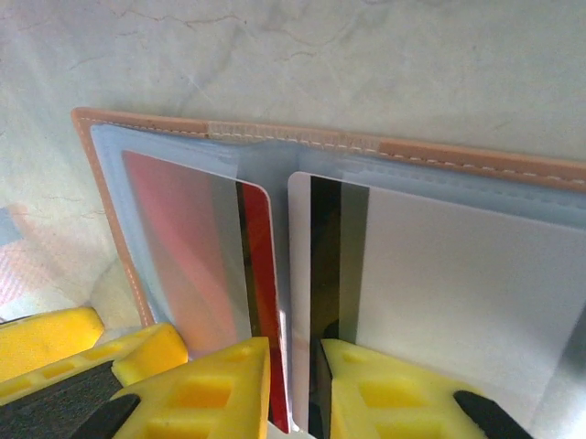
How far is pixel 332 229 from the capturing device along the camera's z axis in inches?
2.93

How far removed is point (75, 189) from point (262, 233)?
11.4 cm

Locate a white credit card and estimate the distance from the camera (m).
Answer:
[458,284], 0.065 m

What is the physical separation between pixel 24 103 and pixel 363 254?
0.16m

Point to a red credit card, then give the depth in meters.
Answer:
[261,265], 0.084 meters

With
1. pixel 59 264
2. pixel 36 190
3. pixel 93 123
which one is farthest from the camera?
pixel 59 264

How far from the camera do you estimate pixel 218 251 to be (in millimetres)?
93

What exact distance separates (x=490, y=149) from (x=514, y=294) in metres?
0.03

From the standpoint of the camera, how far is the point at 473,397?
61 mm

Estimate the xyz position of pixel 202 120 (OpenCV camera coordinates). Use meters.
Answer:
(-0.023, -0.027, 0.096)

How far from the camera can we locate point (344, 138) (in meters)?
0.08

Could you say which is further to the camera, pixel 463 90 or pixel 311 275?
pixel 311 275

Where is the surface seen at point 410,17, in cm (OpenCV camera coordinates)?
(2.1, -3.4, 6.0)

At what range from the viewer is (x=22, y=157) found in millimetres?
170

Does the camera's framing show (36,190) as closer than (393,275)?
No

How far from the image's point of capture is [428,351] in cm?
7.3

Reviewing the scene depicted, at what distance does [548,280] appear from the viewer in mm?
57

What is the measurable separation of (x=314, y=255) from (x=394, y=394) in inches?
1.25

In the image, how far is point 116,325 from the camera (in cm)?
18.8
